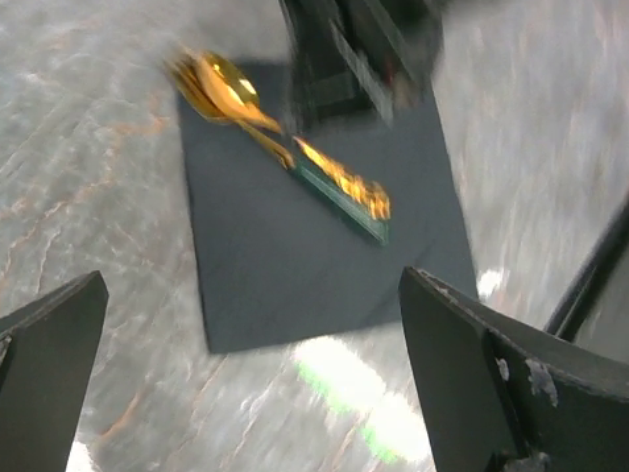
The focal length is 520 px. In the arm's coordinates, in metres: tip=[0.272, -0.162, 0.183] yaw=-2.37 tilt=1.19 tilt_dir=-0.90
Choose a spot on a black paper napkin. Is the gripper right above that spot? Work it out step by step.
Black paper napkin: at (285, 270)
Going straight down, the gripper lands at: (187, 332)
Gap right in the image ≈ 0.061 m
Gap up in the image ≈ 0.040 m
Image right, in the arm's axes = (cos(yaw), sin(yaw)) = (cos(-2.37), sin(-2.37)) = (-0.717, -0.697)
Image up, in the arm's axes = (-sin(yaw), cos(yaw)) = (0.697, -0.717)
Move = gap right * image right + gap up * image up = 0.061 * (-0.717, -0.697) + 0.040 * (0.697, -0.717) = (-0.016, -0.071) m
New position = tip + move = (0.272, -0.162) + (-0.016, -0.071) = (0.256, -0.233) m
Distance to move = sqrt((-0.016)^2 + (-0.071)^2) = 0.073 m
Lined up (within 0.02 m)? 0.073 >= 0.02, so no
